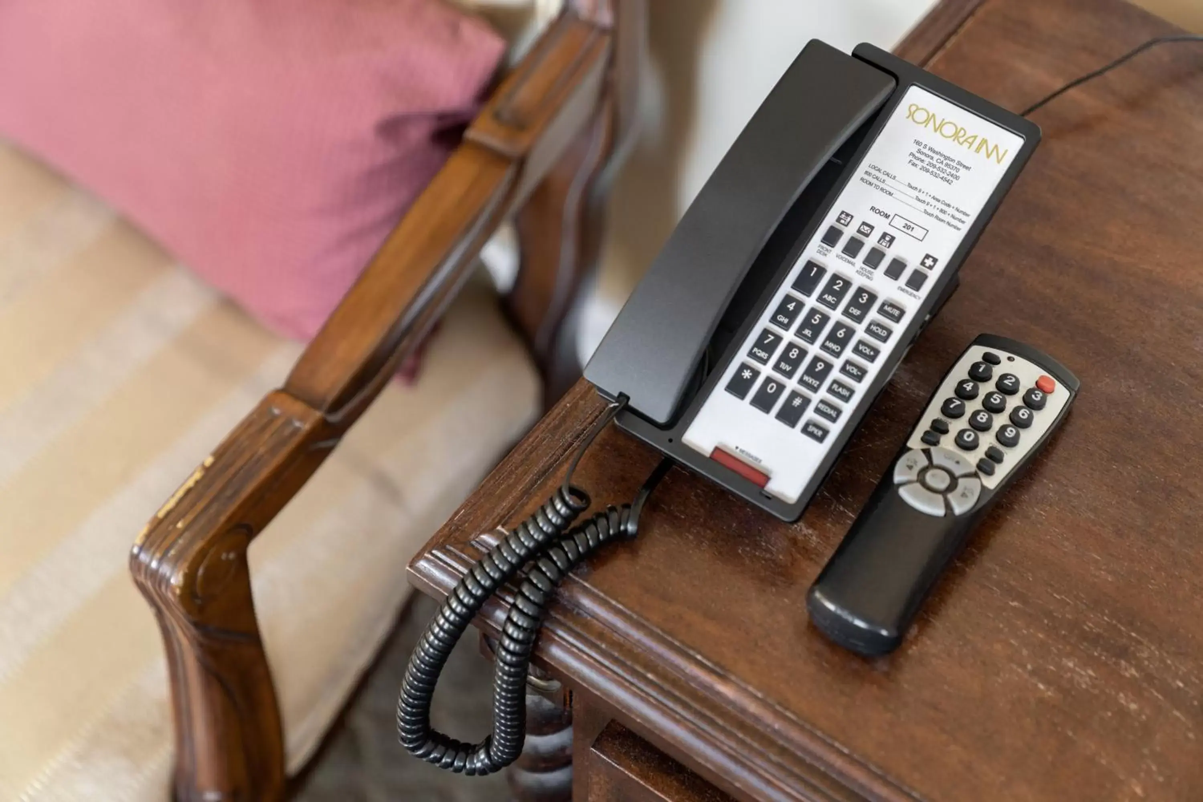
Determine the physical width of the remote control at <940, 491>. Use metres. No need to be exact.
It measures about 0.04 metres.
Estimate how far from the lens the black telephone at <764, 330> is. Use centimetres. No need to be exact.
The black telephone at <764, 330> sits about 64 centimetres away.
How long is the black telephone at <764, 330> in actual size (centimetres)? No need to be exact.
35 centimetres end to end.
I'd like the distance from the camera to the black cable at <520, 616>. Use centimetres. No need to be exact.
It's roughly 61 centimetres from the lens.
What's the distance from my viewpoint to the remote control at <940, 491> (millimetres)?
It's roughly 621 millimetres from the lens.
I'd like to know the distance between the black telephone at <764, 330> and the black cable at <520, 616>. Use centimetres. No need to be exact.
I'd say 15 centimetres.
